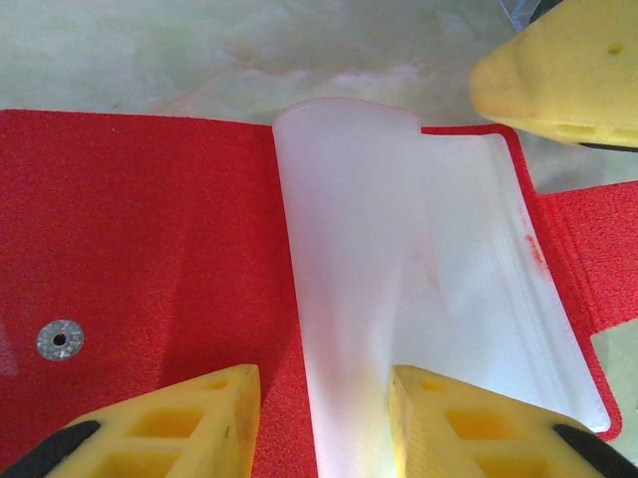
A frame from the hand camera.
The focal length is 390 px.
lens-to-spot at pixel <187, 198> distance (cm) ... 10.3
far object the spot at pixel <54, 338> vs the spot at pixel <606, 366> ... spot at pixel <606, 366>
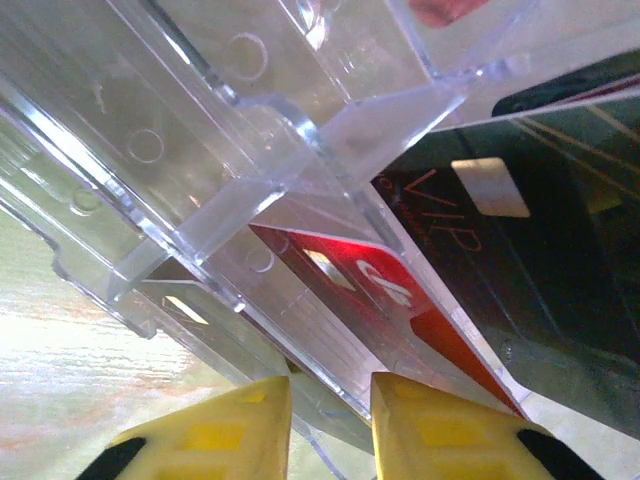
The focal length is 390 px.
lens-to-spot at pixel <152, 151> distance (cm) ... 10.5
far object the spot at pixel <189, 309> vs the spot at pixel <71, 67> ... spot at pixel <189, 309>
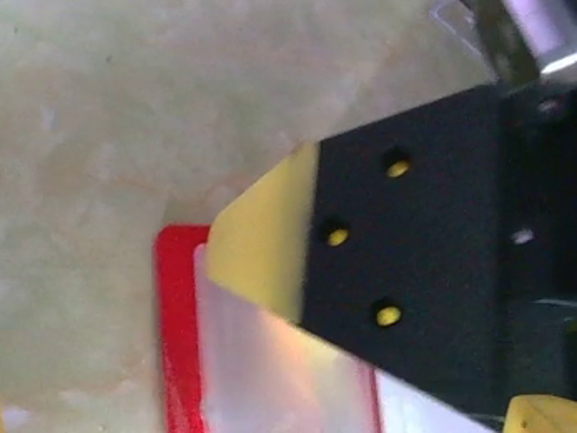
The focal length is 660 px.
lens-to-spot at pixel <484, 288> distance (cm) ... 11.4
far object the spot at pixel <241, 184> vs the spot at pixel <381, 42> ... spot at pixel <381, 42>
